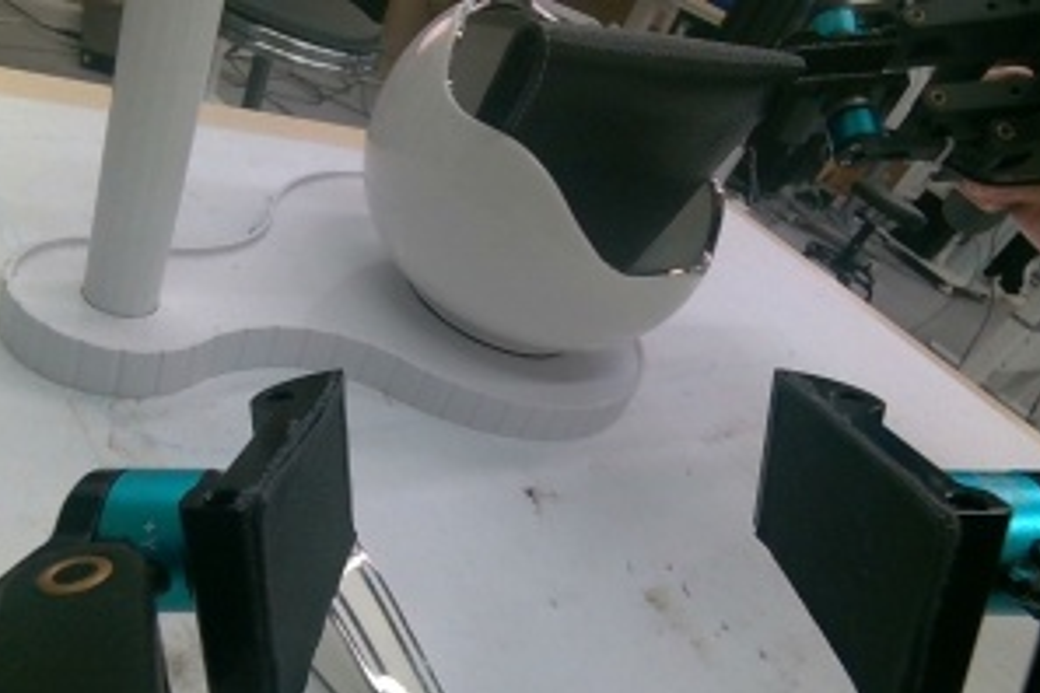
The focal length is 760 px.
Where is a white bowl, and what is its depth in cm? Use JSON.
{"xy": [484, 246], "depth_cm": 24.1}
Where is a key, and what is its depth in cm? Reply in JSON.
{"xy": [404, 684], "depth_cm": 16.2}
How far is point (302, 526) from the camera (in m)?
0.09
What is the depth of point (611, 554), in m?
0.25
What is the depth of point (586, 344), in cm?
27.3
